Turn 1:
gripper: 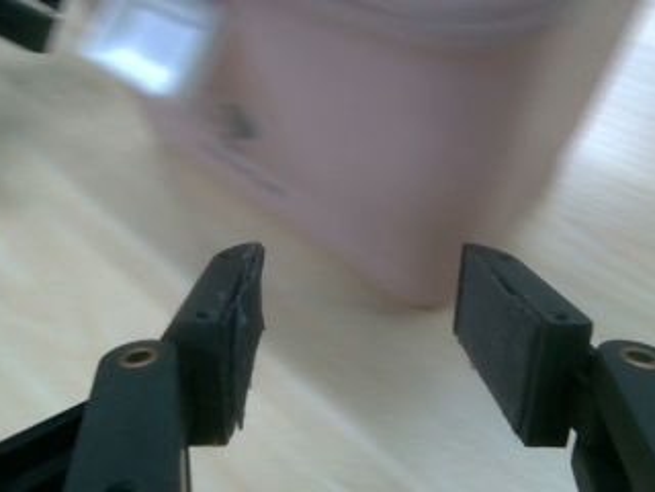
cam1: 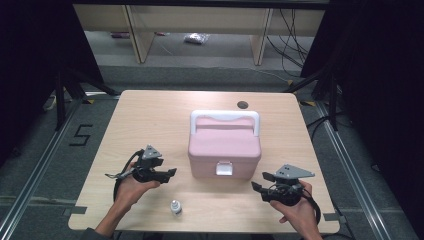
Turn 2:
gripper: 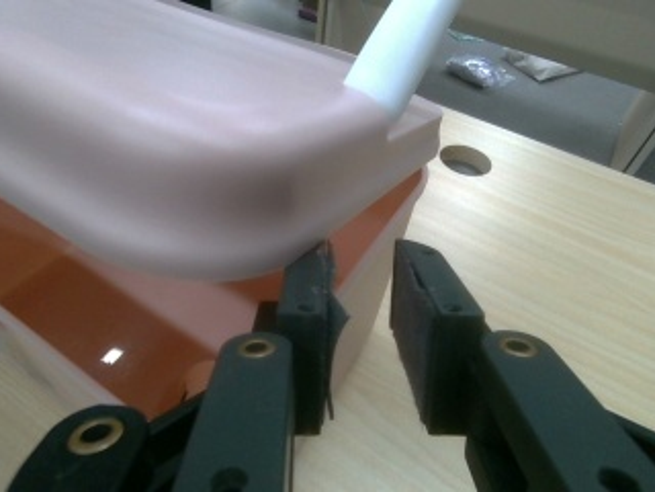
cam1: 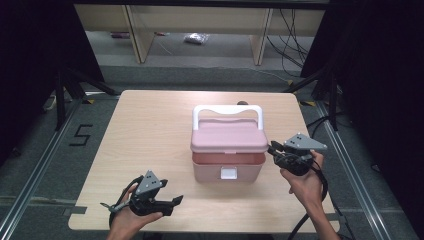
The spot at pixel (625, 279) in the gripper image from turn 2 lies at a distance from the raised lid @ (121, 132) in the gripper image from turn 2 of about 36.8 centimeters.
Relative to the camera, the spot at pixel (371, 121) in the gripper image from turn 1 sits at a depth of 13.5 centimeters.
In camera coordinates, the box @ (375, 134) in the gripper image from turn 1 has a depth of 13.8 centimeters.
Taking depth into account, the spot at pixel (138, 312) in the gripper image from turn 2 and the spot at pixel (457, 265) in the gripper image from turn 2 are 22.1 centimeters apart.
